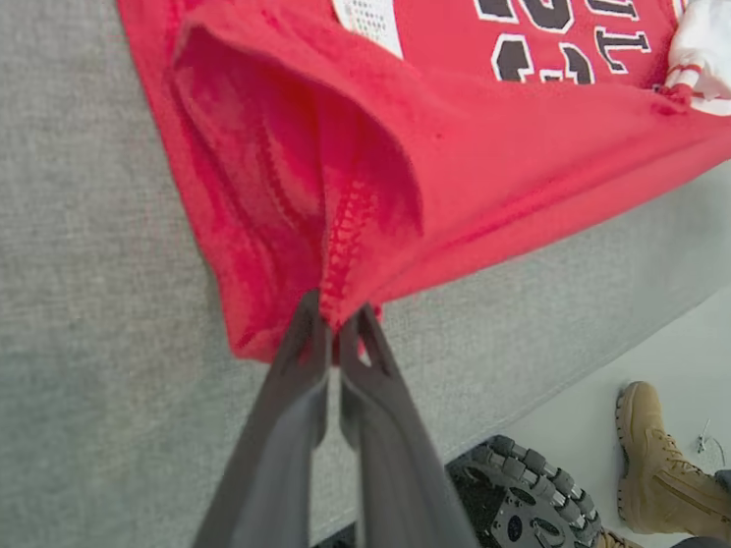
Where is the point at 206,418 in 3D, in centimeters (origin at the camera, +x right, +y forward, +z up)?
(-4.1, 12.1, -3.8)

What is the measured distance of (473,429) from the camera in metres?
0.198

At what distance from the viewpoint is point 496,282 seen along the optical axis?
0.200 metres

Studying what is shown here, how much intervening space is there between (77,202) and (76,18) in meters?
0.042

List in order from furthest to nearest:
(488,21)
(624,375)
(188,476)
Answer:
(624,375), (488,21), (188,476)

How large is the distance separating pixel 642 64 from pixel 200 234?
28.8 centimetres

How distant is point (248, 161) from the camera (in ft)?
0.397

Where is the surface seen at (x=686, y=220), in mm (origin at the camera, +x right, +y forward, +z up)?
(219, 347, 37)

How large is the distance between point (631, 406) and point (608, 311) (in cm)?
103.8

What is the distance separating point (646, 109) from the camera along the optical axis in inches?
10.09

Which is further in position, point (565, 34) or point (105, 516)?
point (565, 34)

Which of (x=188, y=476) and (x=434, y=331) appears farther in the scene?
(x=434, y=331)

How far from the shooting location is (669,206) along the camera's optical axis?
32.4 cm

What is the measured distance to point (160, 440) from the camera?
4.47 inches

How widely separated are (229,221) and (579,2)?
233 mm

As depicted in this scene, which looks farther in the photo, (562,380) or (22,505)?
(562,380)

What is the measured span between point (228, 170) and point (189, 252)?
23 millimetres

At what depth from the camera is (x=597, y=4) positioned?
268 millimetres

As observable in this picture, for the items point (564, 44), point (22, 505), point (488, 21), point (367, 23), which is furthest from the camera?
point (564, 44)

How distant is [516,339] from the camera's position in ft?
0.700

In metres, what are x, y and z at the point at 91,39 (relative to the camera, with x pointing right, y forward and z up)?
(-0.062, 0.102, 0.053)

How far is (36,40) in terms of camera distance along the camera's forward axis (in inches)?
3.73

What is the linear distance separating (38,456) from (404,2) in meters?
0.178
